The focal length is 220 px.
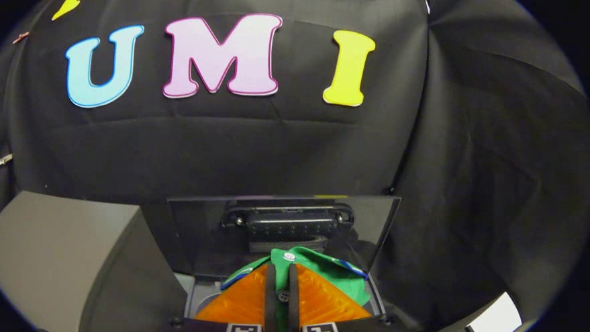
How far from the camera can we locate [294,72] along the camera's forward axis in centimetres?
63.7

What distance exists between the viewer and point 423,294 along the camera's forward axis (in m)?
0.689

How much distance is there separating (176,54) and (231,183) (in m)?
0.543

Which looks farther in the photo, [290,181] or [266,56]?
[290,181]

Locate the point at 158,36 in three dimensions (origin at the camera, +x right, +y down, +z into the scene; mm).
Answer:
(-422, -484, 475)

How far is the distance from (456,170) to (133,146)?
1146mm

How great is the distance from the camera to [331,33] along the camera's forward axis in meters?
0.598

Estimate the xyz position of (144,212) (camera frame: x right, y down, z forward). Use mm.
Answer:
(-599, 204, 712)

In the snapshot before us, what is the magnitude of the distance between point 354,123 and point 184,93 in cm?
58.4

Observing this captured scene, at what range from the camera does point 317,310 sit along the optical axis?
0.259 ft

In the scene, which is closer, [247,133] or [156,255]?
[156,255]

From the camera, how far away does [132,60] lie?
0.484 meters

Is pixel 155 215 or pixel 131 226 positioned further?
pixel 155 215

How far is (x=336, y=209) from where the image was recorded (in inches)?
13.74

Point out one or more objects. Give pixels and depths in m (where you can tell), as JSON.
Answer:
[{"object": "small washing machine", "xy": [195, 291], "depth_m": 0.344}, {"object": "green garment", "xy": [329, 272]}]

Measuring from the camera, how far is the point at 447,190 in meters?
0.678

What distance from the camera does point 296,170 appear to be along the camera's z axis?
782 mm

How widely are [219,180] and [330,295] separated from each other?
2.300 feet
